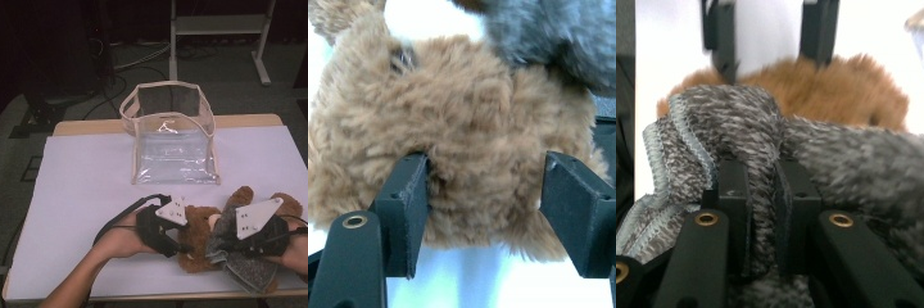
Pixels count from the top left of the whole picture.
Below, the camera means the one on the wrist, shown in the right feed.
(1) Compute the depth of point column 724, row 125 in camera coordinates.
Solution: Approx. 102 mm.
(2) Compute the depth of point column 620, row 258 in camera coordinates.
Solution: Approx. 57 mm.
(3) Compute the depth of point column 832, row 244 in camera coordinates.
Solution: Approx. 64 mm.
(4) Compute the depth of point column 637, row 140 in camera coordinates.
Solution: Approx. 207 mm.
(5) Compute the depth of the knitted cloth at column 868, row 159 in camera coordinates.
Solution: Approx. 101 mm.
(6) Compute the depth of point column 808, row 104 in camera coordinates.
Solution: Approx. 155 mm.
